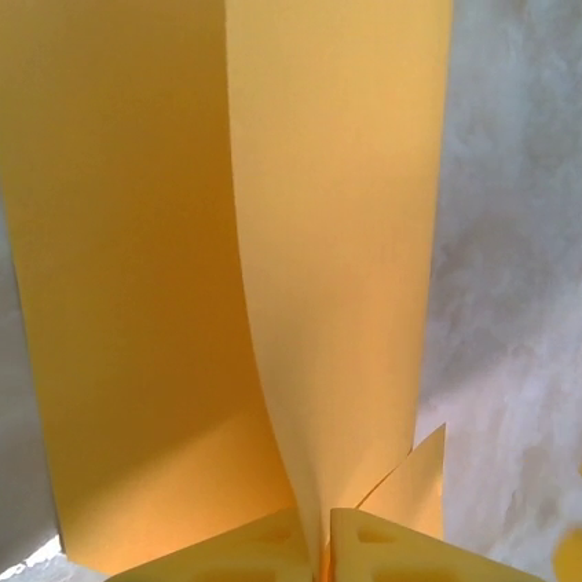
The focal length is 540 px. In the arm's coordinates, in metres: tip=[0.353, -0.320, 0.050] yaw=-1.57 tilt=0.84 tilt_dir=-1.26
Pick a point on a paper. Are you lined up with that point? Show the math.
Paper: at (218, 165)
Spot straight below the gripper: (224, 476)
Offset right in the image ≈ 0.002 m
Offset up in the image ≈ 0.062 m
Image right, in the arm's axes = (cos(yaw), sin(yaw)) = (cos(-1.57), sin(-1.57)) = (0.001, -1.000)
Image up, in the arm's axes = (-sin(yaw), cos(yaw)) = (1.000, 0.001)
Move = offset right × image right + offset up × image up = 0.002 × (0.001, -1.000) + 0.062 × (1.000, 0.001) = (0.062, -0.002) m
Goal = tip + move = (0.353, -0.320) + (0.062, -0.002) = (0.415, -0.322) m
Length of the move = √(0.062² + (-0.002)²) = 0.062 m
Lined up (within 0.02 m)? 0.062 ≥ 0.02, so no
